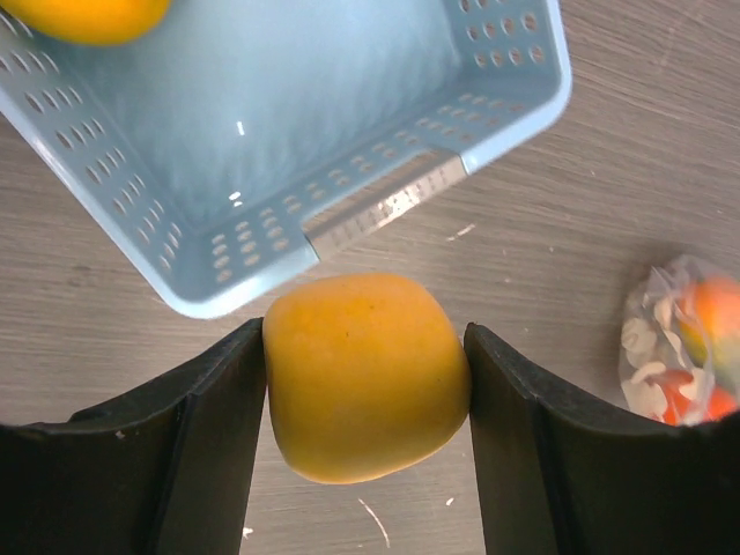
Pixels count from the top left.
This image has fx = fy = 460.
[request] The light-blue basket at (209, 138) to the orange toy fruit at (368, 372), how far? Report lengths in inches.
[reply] about 7.3 in
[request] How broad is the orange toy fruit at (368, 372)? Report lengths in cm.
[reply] about 5.5 cm
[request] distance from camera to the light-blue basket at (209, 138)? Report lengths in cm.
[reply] about 24.5 cm
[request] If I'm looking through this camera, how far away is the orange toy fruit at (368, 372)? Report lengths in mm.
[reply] about 115 mm
